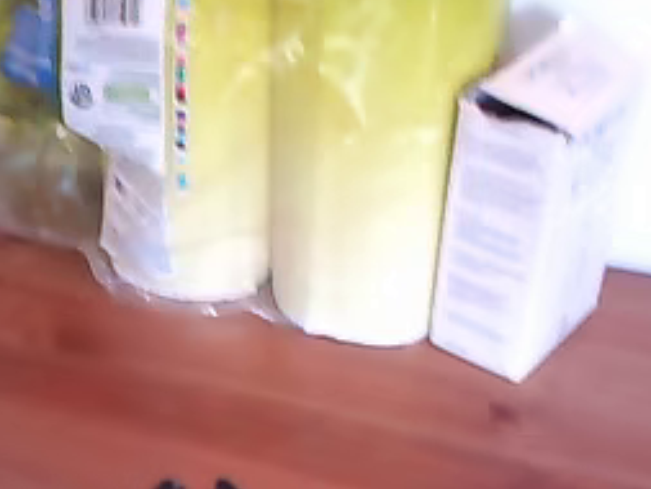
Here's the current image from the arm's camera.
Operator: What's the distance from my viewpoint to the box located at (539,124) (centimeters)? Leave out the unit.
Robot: 54.4
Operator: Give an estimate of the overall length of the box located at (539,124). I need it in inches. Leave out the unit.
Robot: 7.2
